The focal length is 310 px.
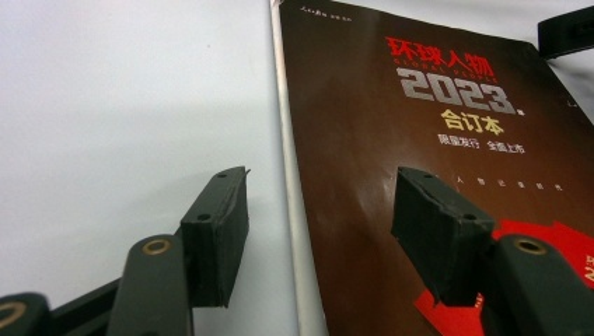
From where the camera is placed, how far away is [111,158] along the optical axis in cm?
10.9

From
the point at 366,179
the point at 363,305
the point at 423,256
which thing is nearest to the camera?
the point at 423,256

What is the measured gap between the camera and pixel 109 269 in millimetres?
91

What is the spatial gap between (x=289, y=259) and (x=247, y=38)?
11.8 centimetres

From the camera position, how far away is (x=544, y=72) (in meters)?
0.224

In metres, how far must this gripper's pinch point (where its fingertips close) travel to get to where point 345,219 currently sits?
0.015

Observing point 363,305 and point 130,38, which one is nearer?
point 363,305

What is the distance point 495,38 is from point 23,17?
29.2cm

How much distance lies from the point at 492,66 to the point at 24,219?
0.856ft

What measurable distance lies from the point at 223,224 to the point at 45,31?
0.132 meters

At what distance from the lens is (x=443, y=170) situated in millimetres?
143

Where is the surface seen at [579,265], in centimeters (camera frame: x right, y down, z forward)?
(12.6, 4.3, 13.4)

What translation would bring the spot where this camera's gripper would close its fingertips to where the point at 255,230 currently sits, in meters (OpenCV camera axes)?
(-0.024, 0.015, -0.005)

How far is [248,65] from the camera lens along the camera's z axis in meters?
0.152

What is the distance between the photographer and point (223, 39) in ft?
0.515

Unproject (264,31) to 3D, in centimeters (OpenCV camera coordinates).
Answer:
(-1.8, -7.7, 16.9)

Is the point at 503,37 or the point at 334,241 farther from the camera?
the point at 503,37

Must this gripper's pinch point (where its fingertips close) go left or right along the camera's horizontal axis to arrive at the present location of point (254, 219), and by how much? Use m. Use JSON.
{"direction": "left", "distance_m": 0.025}

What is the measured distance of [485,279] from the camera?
6.5 centimetres

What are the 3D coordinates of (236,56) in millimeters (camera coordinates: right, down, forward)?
(-30, -56, 153)

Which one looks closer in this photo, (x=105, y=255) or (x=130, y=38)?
(x=105, y=255)

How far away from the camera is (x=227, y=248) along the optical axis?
7.2 centimetres

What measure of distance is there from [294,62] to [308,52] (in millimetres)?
13

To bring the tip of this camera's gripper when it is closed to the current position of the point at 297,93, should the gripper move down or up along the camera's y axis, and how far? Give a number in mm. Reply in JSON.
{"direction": "up", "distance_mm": 43}

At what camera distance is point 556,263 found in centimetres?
5.6

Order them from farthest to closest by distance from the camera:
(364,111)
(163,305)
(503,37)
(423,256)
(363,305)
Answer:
(503,37) > (364,111) > (363,305) > (423,256) > (163,305)

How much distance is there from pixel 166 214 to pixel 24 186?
44 mm
